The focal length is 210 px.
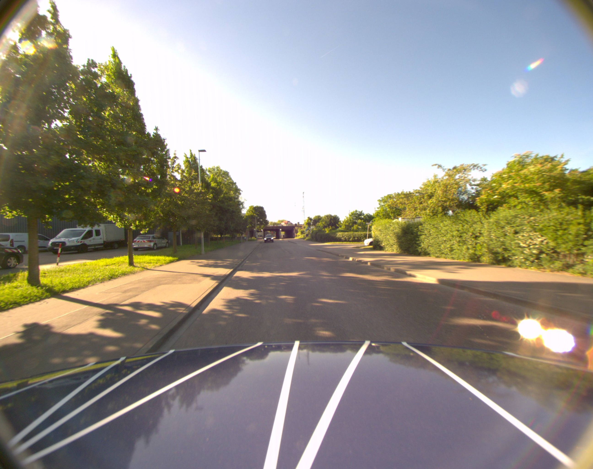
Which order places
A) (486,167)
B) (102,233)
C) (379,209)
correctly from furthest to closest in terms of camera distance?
(379,209) → (102,233) → (486,167)

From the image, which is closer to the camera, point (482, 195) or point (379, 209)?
point (482, 195)

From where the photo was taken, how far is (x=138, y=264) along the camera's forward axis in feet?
36.9

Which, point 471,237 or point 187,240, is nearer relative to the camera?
point 471,237

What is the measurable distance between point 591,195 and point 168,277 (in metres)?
16.8

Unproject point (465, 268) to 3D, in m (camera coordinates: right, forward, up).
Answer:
(6.20, 7.68, -1.15)

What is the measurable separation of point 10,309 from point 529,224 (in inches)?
565

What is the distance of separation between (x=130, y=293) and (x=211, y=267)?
497 cm

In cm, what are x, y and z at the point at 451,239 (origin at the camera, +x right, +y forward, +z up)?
(727, 988, -15)

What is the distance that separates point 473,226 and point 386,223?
237 inches

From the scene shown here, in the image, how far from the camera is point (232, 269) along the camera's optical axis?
10.2 m

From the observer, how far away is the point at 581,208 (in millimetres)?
7323

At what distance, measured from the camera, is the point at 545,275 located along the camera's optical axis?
19.5ft

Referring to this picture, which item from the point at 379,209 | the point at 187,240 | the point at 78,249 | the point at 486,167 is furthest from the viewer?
the point at 379,209

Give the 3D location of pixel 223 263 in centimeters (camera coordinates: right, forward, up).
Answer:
(-444, 1244, -158)

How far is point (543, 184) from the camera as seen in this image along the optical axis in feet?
22.4

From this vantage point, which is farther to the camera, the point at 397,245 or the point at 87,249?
the point at 87,249

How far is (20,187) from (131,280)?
4.63m

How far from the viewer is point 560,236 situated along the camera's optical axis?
20.3 feet

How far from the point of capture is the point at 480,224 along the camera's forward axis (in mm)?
8572

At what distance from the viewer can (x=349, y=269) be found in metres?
9.10

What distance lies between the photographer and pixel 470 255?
9.05 m

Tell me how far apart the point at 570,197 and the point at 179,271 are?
16146 millimetres
